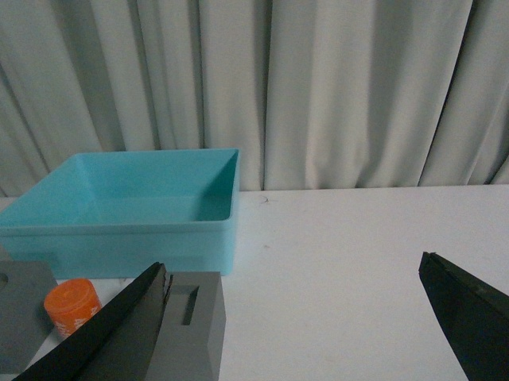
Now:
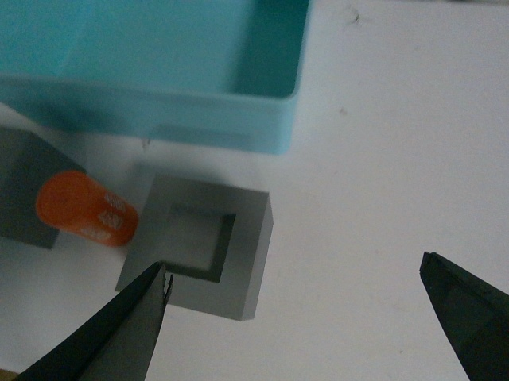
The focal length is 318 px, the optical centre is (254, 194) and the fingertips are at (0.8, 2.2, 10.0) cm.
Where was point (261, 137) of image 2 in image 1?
[211, 257]
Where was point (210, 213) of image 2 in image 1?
[180, 287]
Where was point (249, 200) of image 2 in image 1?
[206, 277]
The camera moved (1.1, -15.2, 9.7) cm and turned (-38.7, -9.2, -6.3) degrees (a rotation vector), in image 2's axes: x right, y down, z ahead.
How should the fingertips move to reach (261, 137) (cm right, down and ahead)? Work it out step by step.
Match in image 1: (211, 257)
Lens distortion: small
With the camera's turn undone = (211, 257) rotated by (38.7, 9.2, 6.3) degrees = (268, 26)
Disparity in y = 26 - 137 = -111 px
Pixels from centre = 26 - 194 = -168 px
Depth = (focal length × move down - pixels from centre × move ahead) / disparity = (318 × (-15.2) - (-168) × 9.7) / (-111) = (-4833.6 - (-1629.6)) / (-111) = -3204 / (-111) = 28.9 cm
Right of the camera = (x - centre x) × depth / focal length = (261 - 254) × 28.9 / 318 = 0.6 cm
Down from the camera = (y - centre y) × depth / focal length = (137 - 194) × 28.9 / 318 = -5.2 cm
Offset = (right, down, depth) - fingertips = (0.6, -5.2, 28.9) - (0.8, 2.2, 10.0) = (-0.2, -7.4, 18.9) cm
Would the fingertips close on that exact spot? no
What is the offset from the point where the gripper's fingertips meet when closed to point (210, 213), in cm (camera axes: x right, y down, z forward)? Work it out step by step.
Match in image 1: (180, 287)
Lens distortion: small
With the camera's turn undone = (180, 287) rotated by (38.7, 9.2, 6.3) degrees = (235, 57)
Disparity in y = 57 - 213 = -156 px
Pixels from centre = 57 - 194 = -137 px
Depth = (focal length × move down - pixels from centre × move ahead) / disparity = (318 × (-15.2) - (-137) × 9.7) / (-156) = (-4833.6 - (-1328.9)) / (-156) = -3504.7 / (-156) = 22.5 cm
Right of the camera = (x - centre x) × depth / focal length = (210 - 254) × 22.5 / 318 = -3.1 cm
Down from the camera = (y - centre y) × depth / focal length = (213 - 194) × 22.5 / 318 = 1.3 cm
Offset = (right, down, depth) - fingertips = (-3.1, 1.3, 22.5) - (0.8, 2.2, 10.0) = (-3.9, -0.9, 12.5) cm
Would the fingertips close on that exact spot? no
